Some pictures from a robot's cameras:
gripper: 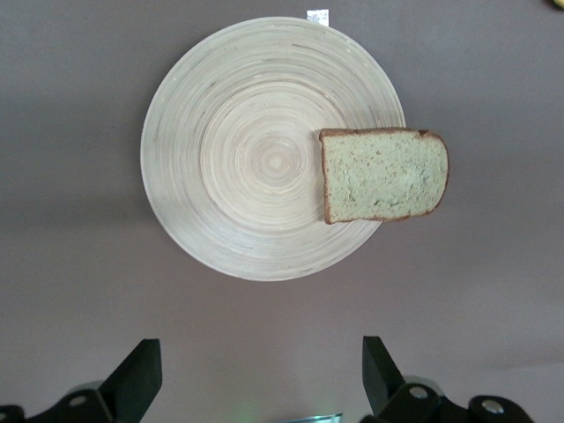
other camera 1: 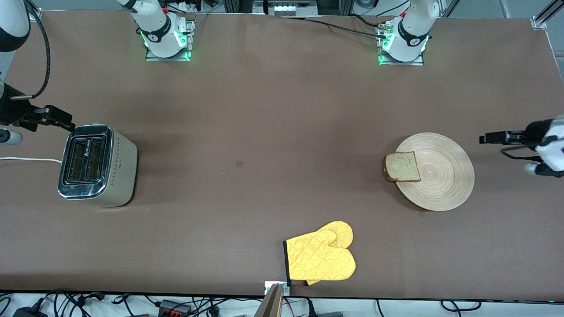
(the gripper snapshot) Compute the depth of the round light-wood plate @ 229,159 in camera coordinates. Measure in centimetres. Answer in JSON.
{"estimate_cm": 40.3}
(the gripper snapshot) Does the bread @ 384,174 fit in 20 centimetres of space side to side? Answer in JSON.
{"estimate": true}
